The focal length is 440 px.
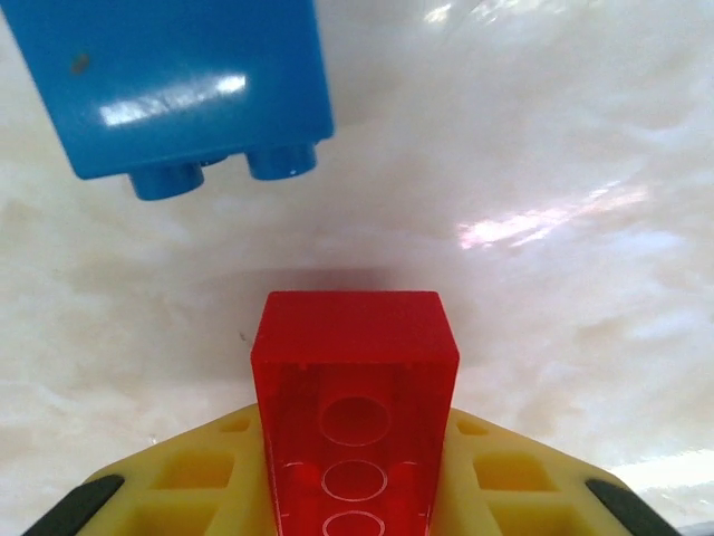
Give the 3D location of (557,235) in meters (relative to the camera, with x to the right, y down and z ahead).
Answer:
(0.044, -0.008, 0.092)

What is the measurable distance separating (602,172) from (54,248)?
0.366ft

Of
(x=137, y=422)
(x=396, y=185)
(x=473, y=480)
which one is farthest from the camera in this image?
(x=137, y=422)

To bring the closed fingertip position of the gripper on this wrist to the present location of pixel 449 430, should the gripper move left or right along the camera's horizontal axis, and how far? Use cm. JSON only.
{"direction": "right", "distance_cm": 1.7}

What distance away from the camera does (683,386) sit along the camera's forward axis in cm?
11.3

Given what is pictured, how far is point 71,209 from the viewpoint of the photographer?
8.5 cm

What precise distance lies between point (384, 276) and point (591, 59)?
5.5cm

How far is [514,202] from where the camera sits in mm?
88

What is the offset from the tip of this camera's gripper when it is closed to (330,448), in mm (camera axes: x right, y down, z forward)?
(-4, -4, -19)

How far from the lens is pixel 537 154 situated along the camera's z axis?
84 mm

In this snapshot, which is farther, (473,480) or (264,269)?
(264,269)

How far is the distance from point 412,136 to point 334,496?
0.067 m

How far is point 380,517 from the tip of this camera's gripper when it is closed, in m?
0.017

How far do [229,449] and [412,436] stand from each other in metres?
0.031

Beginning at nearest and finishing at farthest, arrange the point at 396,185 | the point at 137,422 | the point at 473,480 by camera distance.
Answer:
1. the point at 473,480
2. the point at 396,185
3. the point at 137,422

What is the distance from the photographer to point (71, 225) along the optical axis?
0.087 meters

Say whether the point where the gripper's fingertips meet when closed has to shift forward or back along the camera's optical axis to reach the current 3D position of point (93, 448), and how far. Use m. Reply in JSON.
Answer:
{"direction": "forward", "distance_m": 0.021}

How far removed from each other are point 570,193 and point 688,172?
24 millimetres

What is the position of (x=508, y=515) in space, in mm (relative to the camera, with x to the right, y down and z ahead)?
(21, 32, 58)

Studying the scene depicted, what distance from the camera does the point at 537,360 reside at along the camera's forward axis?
4.22 inches

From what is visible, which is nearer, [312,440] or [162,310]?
[312,440]

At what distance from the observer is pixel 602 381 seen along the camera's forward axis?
111 millimetres

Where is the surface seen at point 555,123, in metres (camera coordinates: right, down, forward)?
(0.038, -0.028, 0.082)

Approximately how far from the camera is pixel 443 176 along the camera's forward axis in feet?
0.280

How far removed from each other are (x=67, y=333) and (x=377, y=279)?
0.071 metres

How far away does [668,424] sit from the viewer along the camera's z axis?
0.120 meters
